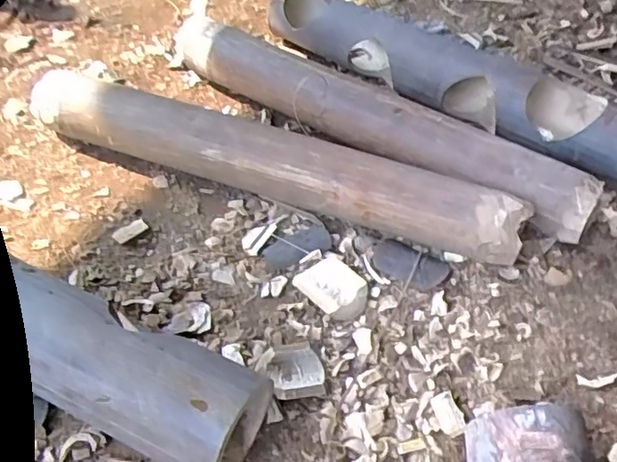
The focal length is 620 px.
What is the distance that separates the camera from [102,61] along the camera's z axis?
714 mm

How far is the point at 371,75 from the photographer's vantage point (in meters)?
0.74

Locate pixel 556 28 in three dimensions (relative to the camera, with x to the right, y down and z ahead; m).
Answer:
(0.328, -0.267, 0.818)

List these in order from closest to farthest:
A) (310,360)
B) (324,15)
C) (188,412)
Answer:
(188,412) < (310,360) < (324,15)

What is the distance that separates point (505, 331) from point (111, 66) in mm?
522

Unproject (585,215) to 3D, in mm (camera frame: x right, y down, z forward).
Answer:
(224, -13, 501)

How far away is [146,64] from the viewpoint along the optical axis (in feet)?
2.37

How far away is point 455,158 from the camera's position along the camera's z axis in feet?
1.78

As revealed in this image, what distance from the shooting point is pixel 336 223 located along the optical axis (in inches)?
21.86

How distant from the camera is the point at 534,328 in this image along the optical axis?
487 millimetres

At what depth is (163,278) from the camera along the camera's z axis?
0.51 metres

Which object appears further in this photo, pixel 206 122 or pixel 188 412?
pixel 206 122

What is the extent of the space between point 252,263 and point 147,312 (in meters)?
0.09

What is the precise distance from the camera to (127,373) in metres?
0.37

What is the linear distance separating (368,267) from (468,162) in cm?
12.8

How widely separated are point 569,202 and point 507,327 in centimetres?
11.6

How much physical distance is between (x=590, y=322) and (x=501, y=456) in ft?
0.58

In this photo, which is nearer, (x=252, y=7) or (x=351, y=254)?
(x=351, y=254)

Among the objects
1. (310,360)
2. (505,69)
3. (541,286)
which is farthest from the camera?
(505,69)

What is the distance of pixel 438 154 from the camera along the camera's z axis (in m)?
0.55

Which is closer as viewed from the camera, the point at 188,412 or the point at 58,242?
the point at 188,412

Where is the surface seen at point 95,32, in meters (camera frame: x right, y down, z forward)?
(-0.262, -0.245, 0.764)

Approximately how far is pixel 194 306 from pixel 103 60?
37.9 cm
